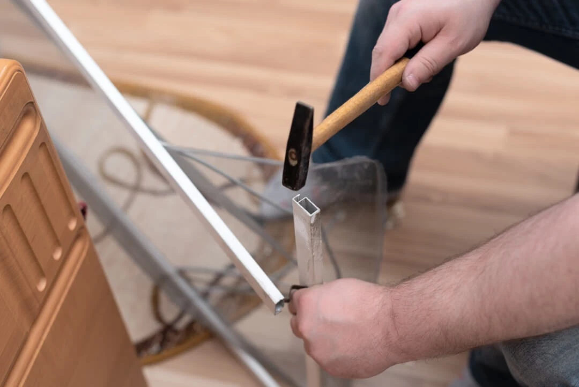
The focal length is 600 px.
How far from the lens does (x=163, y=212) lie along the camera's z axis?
1039mm

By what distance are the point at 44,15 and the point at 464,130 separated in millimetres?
869

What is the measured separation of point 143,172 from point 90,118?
0.19 meters

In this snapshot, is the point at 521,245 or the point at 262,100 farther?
the point at 262,100

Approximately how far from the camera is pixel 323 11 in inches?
60.1

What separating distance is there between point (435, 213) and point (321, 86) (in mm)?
411

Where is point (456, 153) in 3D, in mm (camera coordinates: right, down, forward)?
(334, -80, 1206)

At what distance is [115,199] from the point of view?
1035 mm

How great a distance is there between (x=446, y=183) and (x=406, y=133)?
24 centimetres

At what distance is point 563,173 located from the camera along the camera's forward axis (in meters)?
1.16

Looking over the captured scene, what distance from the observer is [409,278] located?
557 mm

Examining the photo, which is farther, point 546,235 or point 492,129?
point 492,129

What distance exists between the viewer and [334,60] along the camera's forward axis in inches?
55.2

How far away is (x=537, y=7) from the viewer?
0.70m

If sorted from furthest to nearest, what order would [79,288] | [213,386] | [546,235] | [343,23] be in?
[343,23] → [213,386] → [79,288] → [546,235]

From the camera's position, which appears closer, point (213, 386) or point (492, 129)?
point (213, 386)

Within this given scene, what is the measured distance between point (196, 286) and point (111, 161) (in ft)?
0.84

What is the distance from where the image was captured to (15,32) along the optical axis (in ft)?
2.51

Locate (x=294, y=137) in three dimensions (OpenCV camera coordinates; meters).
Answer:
(0.00, -0.04, 0.46)

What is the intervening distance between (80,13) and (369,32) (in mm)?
1008

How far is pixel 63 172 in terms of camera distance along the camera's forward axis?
0.55 meters

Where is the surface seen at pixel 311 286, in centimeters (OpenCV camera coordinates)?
(2, 9, 60)

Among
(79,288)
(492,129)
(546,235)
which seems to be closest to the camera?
(546,235)
